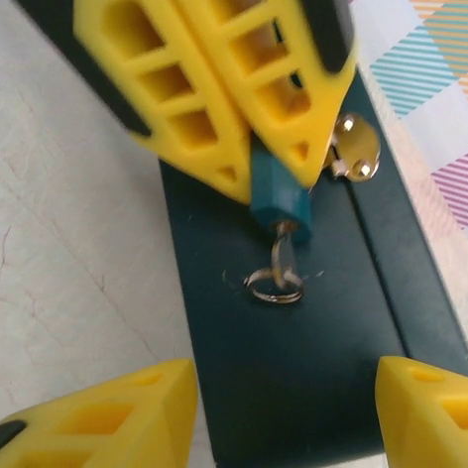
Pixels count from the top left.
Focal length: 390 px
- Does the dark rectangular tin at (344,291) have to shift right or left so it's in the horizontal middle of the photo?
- Left.
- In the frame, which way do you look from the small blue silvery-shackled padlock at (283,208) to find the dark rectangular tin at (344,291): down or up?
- Down.
